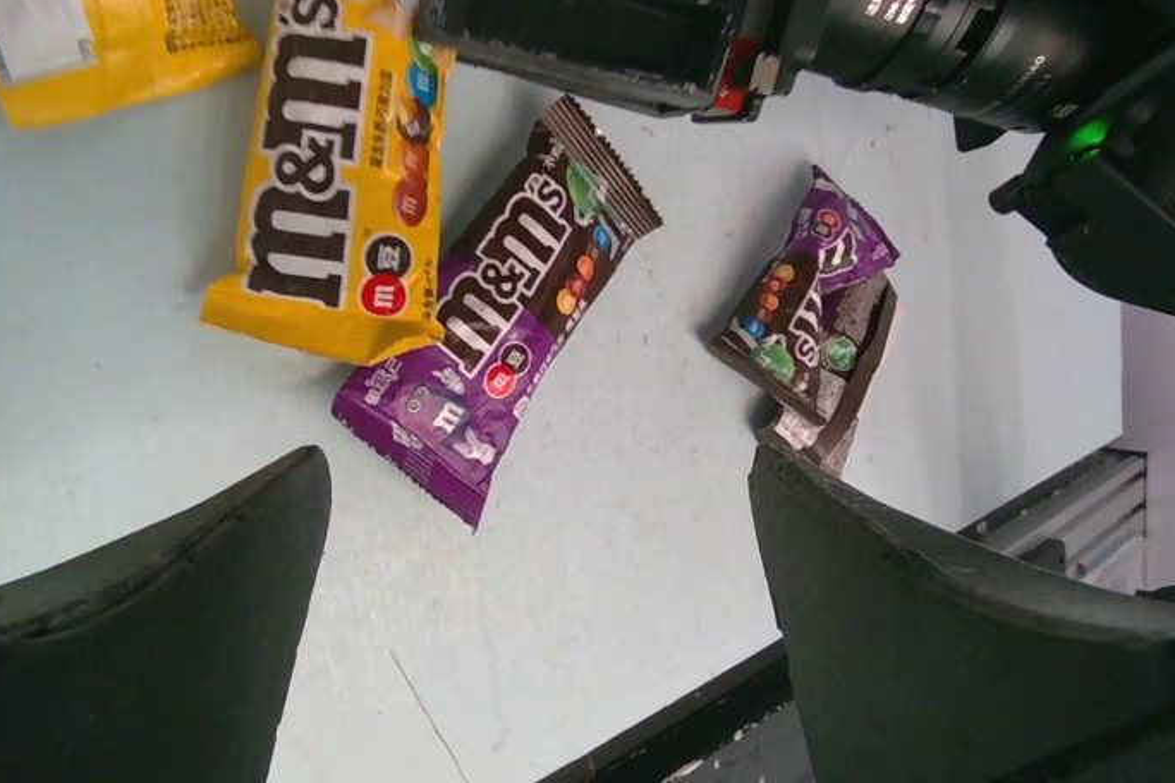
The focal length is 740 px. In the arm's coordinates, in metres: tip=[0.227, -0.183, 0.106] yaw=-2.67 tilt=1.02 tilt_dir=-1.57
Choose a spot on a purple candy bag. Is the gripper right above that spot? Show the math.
Purple candy bag: at (433, 406)
Spot straight below the gripper: (372, 431)
Gap right in the image ≈ 0.021 m
Gap up in the image ≈ 0.006 m
Image right, in the arm's axes = (cos(yaw), sin(yaw)) = (cos(-2.67), sin(-2.67)) = (-0.891, -0.454)
Image up, in the arm's axes = (-sin(yaw), cos(yaw)) = (0.454, -0.891)
Move = gap right × image right + gap up × image up = 0.021 × (-0.891, -0.454) + 0.006 × (0.454, -0.891) = (-0.016, -0.015) m
Target = tip + move = (0.227, -0.183) + (-0.016, -0.015) = (0.211, -0.198) m
Distance to move = √((-0.016)² + (-0.015)²) = 0.022 m
Lined up (within 0.02 m)? 0.022 ≥ 0.02, so no
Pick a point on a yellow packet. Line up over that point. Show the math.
Yellow packet: at (110, 31)
Spot straight below the gripper: (372, 431)
Gap right in the image ≈ -0.066 m
Gap up in the image ≈ 0.100 m
Image right, in the arm's axes = (cos(yaw), sin(yaw)) = (cos(-2.67), sin(-2.67)) = (-0.891, -0.454)
Image up, in the arm's axes = (-sin(yaw), cos(yaw)) = (0.454, -0.891)
Move = gap right × image right + gap up × image up = -0.066 × (-0.891, -0.454) + 0.100 × (0.454, -0.891) = (0.104, -0.059) m
Target = tip + move = (0.227, -0.183) + (0.104, -0.059) = (0.331, -0.242) m
Distance to move = √(0.104² + (-0.059)²) = 0.120 m
Lined up to begin with (within 0.02 m)? 0.120 ≥ 0.02, so no
